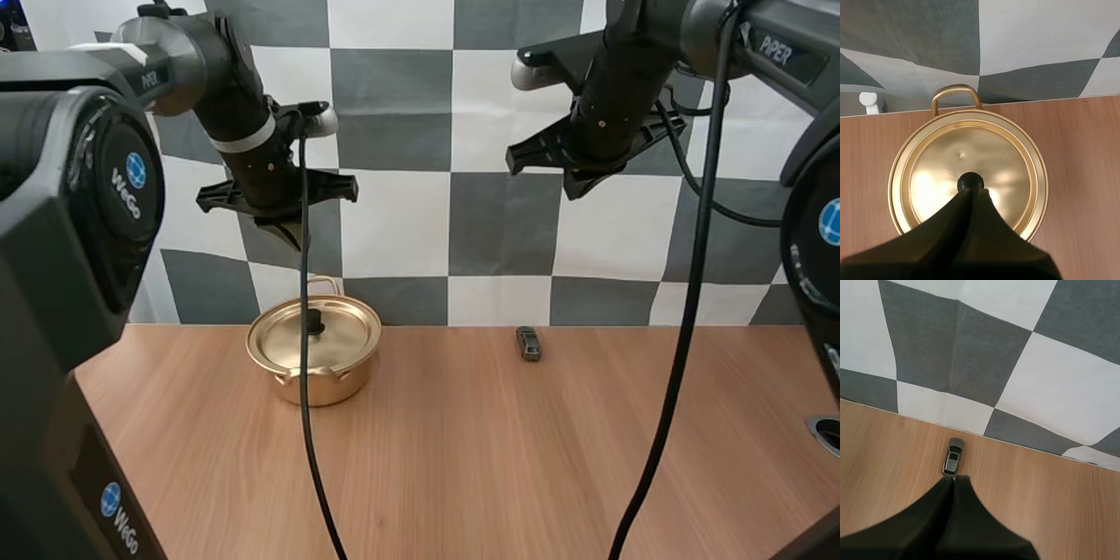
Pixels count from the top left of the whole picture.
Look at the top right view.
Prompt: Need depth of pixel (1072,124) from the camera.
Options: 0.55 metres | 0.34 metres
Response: 0.34 metres

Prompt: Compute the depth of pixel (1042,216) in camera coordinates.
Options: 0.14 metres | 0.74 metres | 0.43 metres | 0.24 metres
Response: 0.24 metres

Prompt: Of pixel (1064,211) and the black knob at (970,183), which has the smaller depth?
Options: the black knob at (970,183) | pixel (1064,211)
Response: the black knob at (970,183)

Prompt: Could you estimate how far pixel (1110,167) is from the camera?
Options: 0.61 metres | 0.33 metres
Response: 0.33 metres

